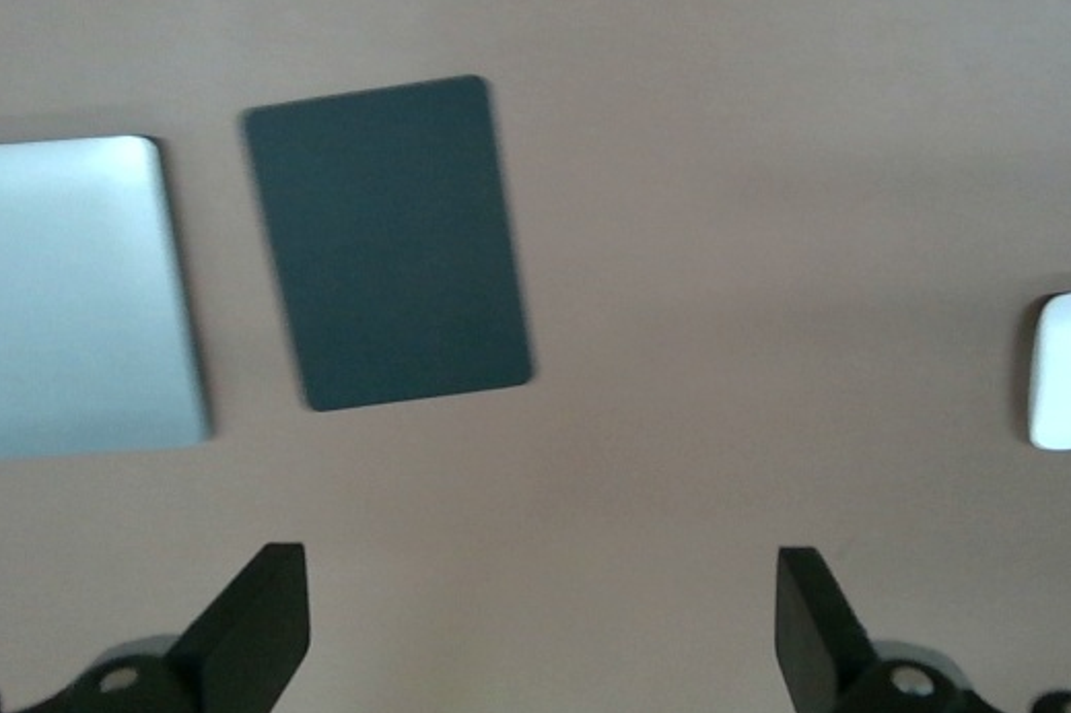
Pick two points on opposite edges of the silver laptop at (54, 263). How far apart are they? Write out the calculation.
Physical size ≈ 21.1 cm
Opposite edges: (47, 143), (67, 452)
Apparent size = √((67 − 47)² + (452 − 143)²) = 310 px
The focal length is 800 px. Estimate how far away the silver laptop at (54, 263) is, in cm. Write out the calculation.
Distance = focal length × physical size / apparent size = 800 × 21.1 / 310 = 54.5 cm
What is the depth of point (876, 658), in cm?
11.7
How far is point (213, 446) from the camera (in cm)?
55.9
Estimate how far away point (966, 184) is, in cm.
52.7
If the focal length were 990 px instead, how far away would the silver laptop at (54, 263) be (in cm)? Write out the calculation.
Distance = focal length × physical size / apparent size = 990 × 21.1 / 310 = 67.4 cm
